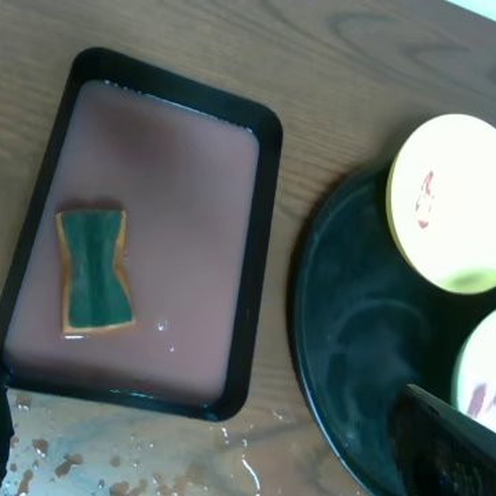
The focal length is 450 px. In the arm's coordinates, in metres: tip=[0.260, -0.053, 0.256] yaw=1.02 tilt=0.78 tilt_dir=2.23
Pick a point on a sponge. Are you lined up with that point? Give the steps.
Sponge: pixel (95, 270)
Going straight down, the gripper lands at: (83, 379)
Error right in the image ≈ 0.000 m
Error up in the image ≈ 0.078 m
Image right, in the arm's axes = (cos(yaw), sin(yaw)) = (cos(1.02), sin(1.02)) = (0.523, 0.852)
Image up, in the arm's axes = (-sin(yaw), cos(yaw)) = (-0.852, 0.523)
Move = error right * image right + error up * image up = 0.000 * (0.523, 0.852) + 0.078 * (-0.852, 0.523) = (-0.066, 0.041) m
New position = tip + move = (0.260, -0.053) + (-0.066, 0.041) = (0.194, -0.012) m
Length of the move = sqrt((-0.066)^2 + 0.041^2) = 0.078 m
Lined up (within 0.02 m)? 0.078 >= 0.02, so no
